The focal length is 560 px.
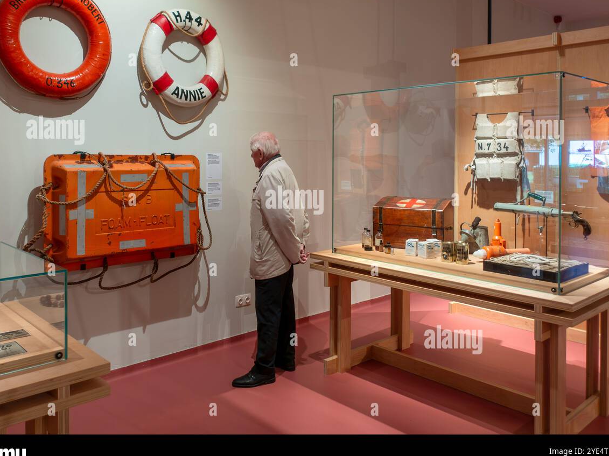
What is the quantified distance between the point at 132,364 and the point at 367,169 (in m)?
2.07

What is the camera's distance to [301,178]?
4.81 m

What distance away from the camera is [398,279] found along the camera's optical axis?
3.30m

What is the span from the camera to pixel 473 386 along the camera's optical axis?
11.1ft

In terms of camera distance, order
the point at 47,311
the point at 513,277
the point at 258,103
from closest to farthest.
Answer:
the point at 47,311
the point at 513,277
the point at 258,103

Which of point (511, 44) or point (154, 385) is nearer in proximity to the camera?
point (154, 385)

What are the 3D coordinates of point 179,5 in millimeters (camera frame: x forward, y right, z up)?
(3812, -859, 1530)

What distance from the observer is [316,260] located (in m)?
3.80

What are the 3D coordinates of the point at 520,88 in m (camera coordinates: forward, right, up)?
(2.91, 1.12, 0.72)

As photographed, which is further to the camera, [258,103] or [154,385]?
[258,103]

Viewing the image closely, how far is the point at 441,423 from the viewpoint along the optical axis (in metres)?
3.02

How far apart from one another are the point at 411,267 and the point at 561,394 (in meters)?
1.02

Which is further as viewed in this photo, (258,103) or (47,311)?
(258,103)

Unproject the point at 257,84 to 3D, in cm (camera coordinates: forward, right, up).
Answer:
(434, -37, 112)

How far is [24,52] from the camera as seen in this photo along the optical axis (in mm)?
3106

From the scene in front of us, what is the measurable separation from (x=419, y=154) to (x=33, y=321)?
2491mm

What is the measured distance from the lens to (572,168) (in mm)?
2787

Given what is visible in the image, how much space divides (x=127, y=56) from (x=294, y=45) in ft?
4.97

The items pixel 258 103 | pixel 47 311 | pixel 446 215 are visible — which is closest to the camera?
pixel 47 311

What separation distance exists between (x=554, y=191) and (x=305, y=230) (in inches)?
65.1

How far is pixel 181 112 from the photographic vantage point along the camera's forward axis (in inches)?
152

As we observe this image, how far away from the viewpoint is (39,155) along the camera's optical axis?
3279 mm

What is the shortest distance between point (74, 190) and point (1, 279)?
160 centimetres
